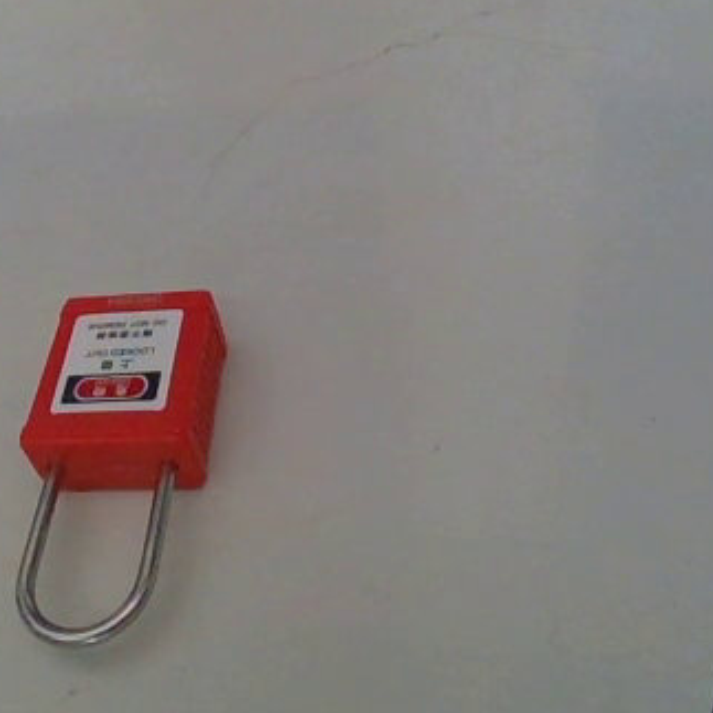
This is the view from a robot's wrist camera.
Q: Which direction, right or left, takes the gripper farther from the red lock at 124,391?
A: Right
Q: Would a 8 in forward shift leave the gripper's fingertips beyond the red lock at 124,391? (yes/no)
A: Yes
